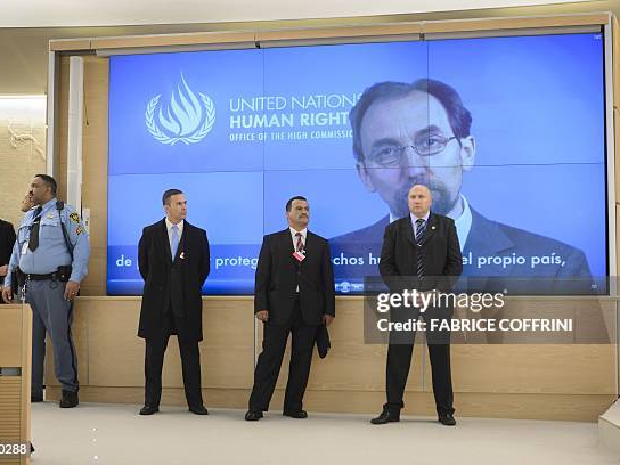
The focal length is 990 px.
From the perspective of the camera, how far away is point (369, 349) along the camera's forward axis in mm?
7270

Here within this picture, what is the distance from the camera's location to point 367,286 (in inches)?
295

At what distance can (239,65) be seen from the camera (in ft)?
25.8

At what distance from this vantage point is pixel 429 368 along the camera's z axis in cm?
718

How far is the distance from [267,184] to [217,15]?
1.61m

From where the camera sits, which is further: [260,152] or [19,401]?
[260,152]

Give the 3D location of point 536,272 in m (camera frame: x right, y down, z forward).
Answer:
(1.66, 0.30, 7.27)

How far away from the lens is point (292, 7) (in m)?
8.05

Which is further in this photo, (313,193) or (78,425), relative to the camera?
(313,193)

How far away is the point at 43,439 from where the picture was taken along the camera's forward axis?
230 inches

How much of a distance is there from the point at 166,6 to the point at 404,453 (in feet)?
14.3

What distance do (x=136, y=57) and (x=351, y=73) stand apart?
178cm

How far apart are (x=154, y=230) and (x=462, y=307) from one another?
2329 millimetres

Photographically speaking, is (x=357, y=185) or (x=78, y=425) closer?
(x=78, y=425)

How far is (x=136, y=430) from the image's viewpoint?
628 cm

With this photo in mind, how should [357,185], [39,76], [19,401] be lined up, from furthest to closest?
[39,76] → [357,185] → [19,401]

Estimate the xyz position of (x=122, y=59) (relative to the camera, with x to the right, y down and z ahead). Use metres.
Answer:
(-1.53, -1.41, 8.06)

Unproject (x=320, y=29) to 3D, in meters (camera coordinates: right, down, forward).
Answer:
(0.08, -1.57, 7.65)

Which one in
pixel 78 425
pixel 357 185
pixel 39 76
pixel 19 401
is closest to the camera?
pixel 19 401

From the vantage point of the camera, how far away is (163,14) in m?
8.25

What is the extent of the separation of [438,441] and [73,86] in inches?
167

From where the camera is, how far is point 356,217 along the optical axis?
24.9 ft

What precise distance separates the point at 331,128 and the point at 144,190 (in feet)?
5.19
